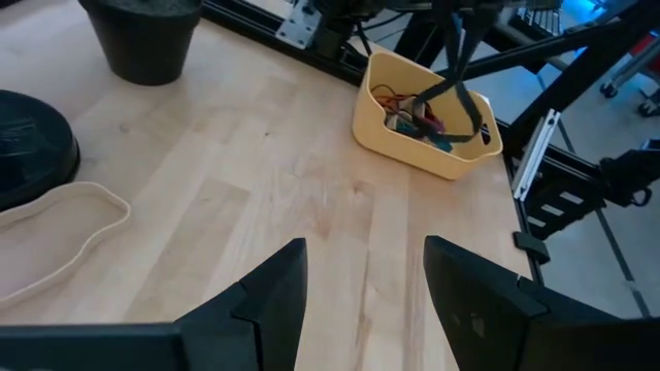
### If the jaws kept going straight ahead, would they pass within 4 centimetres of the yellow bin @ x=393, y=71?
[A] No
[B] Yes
A

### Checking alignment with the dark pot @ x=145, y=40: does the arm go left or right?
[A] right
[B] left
B

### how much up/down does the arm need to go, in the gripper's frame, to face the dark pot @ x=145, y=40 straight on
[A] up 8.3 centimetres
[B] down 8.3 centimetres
A

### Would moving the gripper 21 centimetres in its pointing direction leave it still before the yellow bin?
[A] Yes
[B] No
A

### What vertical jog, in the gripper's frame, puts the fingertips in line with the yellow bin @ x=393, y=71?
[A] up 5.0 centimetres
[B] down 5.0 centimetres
A

